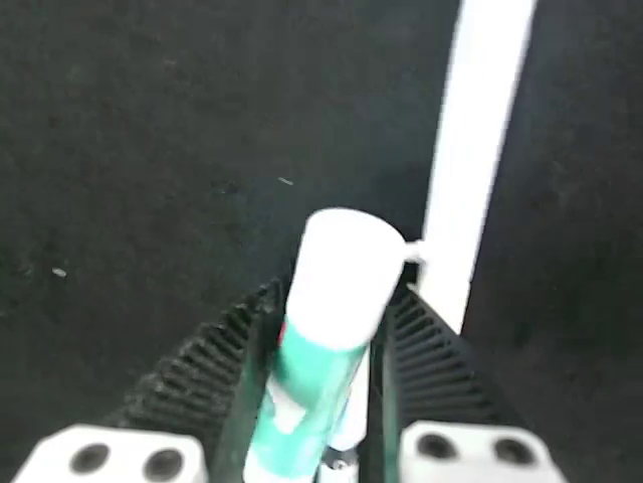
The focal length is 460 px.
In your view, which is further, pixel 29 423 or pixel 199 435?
pixel 29 423

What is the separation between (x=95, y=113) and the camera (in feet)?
0.355

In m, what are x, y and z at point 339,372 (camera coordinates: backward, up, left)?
(-0.115, -0.034, -0.006)

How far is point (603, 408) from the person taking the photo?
0.436ft

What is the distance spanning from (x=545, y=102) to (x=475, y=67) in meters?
0.017

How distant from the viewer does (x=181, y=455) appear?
0.075 meters

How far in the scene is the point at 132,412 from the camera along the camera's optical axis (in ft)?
0.282

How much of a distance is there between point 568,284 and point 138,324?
118 mm

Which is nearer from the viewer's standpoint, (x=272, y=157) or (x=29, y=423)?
(x=272, y=157)

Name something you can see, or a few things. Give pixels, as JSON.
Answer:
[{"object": "white-capped glue stick", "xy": [337, 273]}]

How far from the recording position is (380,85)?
102 millimetres

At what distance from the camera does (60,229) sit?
0.394 ft

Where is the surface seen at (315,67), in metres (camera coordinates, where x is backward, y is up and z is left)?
(-0.102, 0.038, 0.000)

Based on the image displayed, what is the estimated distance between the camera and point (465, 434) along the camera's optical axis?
0.078 metres

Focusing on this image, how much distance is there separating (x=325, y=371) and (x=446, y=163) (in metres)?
0.059

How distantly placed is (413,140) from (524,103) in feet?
0.083

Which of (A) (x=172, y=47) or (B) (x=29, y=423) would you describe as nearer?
(A) (x=172, y=47)

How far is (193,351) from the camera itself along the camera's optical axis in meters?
0.100
